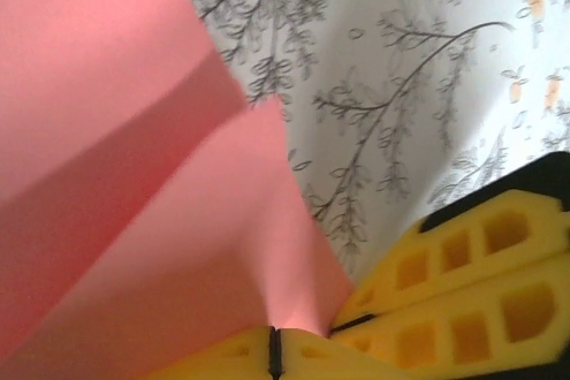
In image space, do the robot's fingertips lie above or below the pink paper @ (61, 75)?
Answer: below
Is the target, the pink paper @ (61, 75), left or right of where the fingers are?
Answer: left
